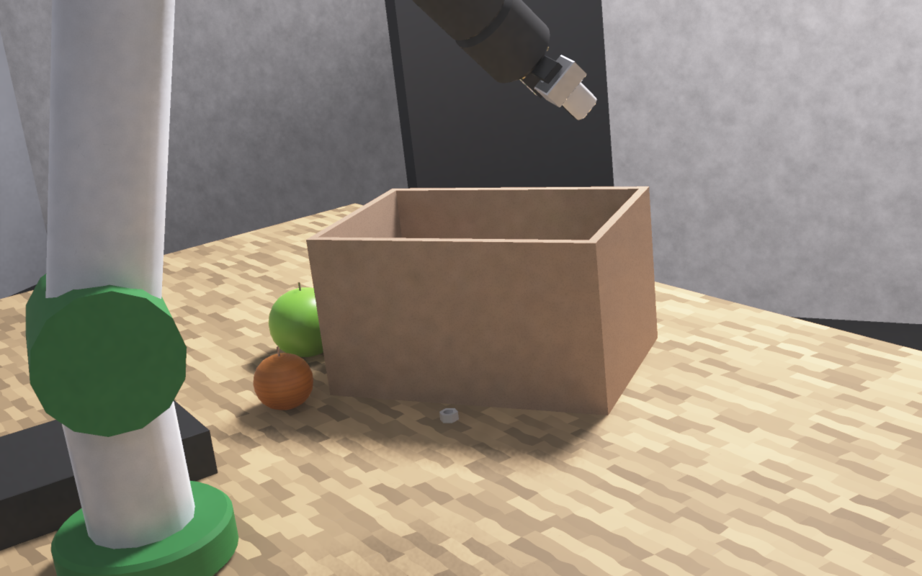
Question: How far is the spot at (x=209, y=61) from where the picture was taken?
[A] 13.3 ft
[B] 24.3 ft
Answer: [A] 13.3 ft

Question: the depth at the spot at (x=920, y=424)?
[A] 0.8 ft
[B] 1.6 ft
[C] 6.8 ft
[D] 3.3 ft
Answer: [D] 3.3 ft

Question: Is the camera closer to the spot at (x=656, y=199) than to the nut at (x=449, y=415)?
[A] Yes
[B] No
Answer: [B] No

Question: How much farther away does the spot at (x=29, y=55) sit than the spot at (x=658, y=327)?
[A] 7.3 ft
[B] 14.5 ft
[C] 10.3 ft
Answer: [C] 10.3 ft

